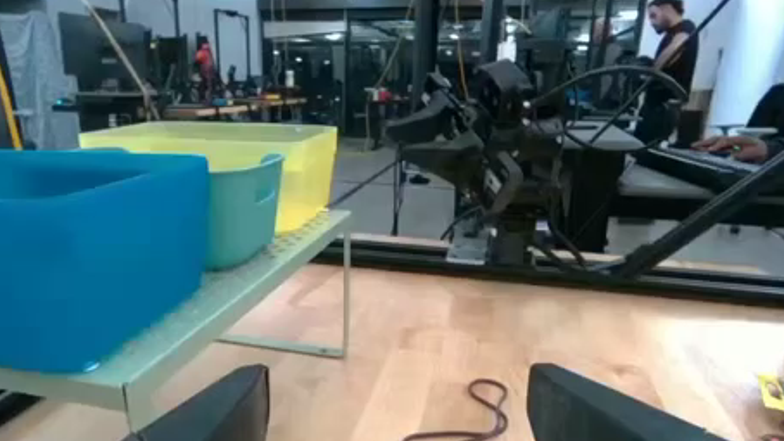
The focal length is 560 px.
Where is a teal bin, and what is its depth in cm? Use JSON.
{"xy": [246, 185], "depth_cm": 32.2}
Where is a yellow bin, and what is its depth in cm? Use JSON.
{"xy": [233, 146], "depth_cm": 39.6}
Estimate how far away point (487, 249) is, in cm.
75.8
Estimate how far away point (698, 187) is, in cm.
102.5
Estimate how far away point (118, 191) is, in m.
0.21
